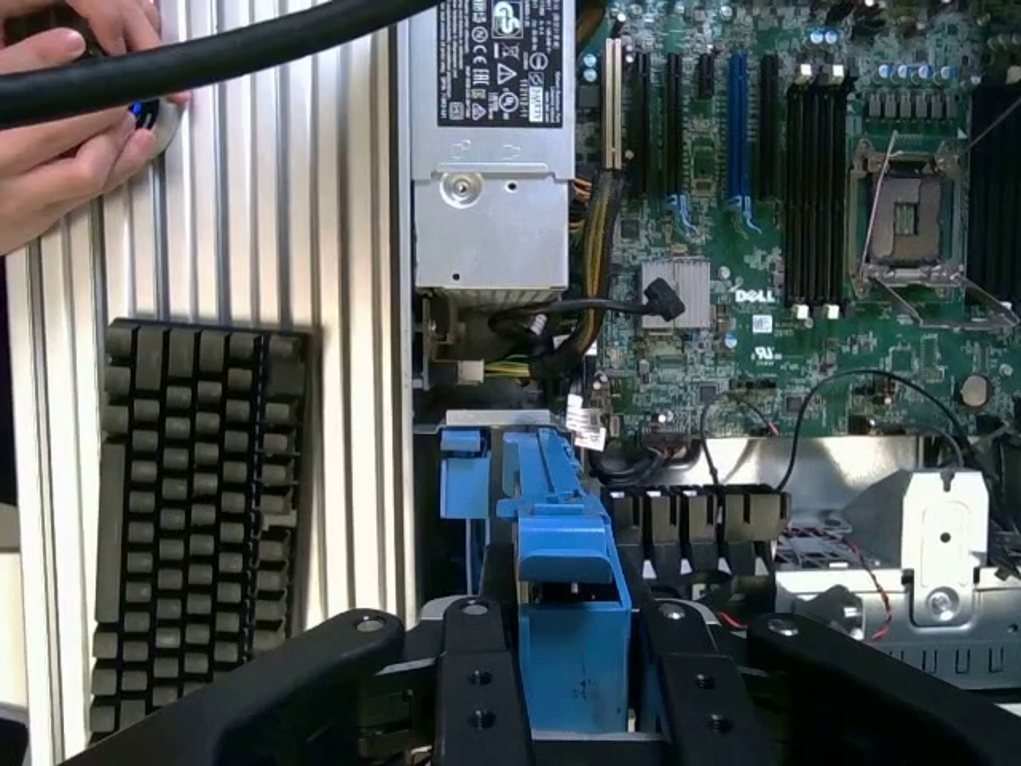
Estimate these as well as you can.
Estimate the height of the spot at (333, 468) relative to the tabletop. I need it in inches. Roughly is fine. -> 0
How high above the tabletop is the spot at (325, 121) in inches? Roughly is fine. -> 0
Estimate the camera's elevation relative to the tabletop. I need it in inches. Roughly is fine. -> 17
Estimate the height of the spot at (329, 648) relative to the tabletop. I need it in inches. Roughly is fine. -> 13
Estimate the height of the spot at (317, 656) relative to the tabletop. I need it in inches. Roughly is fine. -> 13
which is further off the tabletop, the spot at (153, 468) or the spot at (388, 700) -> spot at (388, 700)
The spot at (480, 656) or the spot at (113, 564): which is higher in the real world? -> spot at (480, 656)
